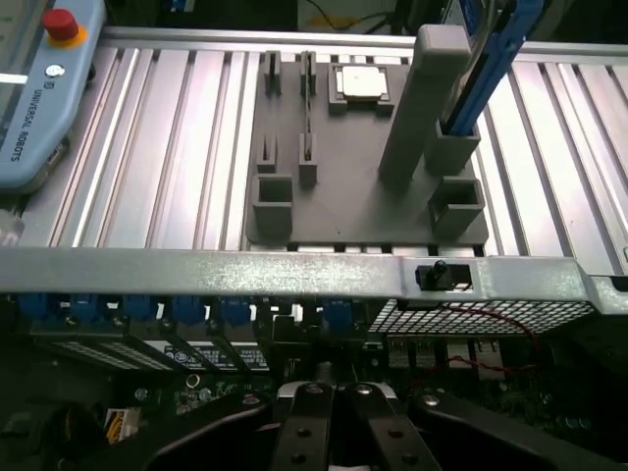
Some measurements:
Operator: Find the depth of the spot at pixel column 76, row 195.
[a] 0.231 m
[b] 0.340 m
Robot: b
Operator: What's the distance to the spot at pixel column 248, row 208 from the camera position?
[a] 0.337 m
[b] 0.556 m
Robot: a
Operator: Estimate the distance that separates the spot at pixel column 206, row 362 and the spot at pixel column 627, row 157.
[a] 0.850 m
[b] 0.437 m
[c] 1.651 m
[d] 3.209 m
Robot: b
